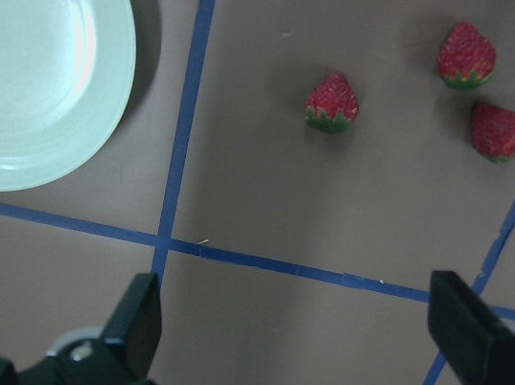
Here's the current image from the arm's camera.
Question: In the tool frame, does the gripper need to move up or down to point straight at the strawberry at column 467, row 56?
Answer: up

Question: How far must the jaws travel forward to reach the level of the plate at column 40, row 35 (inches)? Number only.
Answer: 5.1

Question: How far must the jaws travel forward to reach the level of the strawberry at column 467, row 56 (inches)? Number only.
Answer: 4.4

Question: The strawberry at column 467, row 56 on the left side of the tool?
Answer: No.

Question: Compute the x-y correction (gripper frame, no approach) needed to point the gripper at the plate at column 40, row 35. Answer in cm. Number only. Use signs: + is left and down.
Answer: [14.8, -9.6]

